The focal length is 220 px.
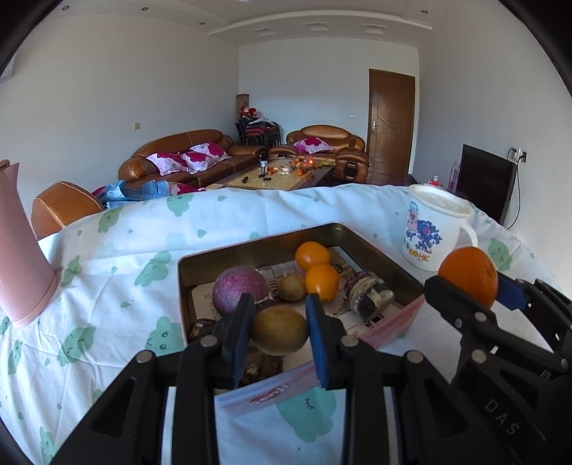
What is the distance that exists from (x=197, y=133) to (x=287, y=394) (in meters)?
3.428

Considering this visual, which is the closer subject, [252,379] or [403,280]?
[252,379]

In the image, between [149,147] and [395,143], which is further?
[395,143]

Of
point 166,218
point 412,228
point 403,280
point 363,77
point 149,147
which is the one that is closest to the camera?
point 403,280

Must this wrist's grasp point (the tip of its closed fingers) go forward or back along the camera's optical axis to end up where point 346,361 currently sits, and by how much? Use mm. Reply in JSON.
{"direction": "back", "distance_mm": 60}

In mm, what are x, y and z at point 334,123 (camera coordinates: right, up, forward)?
(1035, 2282, 3568)

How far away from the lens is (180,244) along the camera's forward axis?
0.286m

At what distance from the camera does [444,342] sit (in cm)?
15.6

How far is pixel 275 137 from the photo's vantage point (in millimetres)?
3812

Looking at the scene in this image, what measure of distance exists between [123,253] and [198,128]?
3538 mm

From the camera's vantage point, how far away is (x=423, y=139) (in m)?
2.895

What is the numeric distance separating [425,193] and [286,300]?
238 mm

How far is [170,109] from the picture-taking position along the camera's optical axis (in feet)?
7.924

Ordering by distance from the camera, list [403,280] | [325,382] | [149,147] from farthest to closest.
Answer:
[149,147], [403,280], [325,382]

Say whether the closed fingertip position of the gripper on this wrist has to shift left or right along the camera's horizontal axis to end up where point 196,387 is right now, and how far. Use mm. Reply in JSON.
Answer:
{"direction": "left", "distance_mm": 25}

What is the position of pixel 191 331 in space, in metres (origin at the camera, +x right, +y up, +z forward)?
(-0.063, -0.062, 0.140)

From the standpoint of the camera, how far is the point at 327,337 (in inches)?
3.24

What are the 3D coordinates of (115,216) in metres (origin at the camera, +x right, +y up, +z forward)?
(-0.268, 0.045, 0.281)

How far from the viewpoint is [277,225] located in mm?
303

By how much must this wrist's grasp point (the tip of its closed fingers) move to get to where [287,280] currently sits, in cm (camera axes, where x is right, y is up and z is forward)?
(0.8, 0.0, 8.2)

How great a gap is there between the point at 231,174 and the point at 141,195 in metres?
1.529

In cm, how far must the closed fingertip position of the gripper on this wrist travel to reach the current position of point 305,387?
7.0

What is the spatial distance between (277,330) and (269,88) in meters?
4.681

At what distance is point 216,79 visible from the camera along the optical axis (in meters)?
3.029

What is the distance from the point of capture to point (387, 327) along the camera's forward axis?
0.460ft

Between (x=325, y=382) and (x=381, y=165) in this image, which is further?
(x=381, y=165)

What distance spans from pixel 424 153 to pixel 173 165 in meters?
3.760
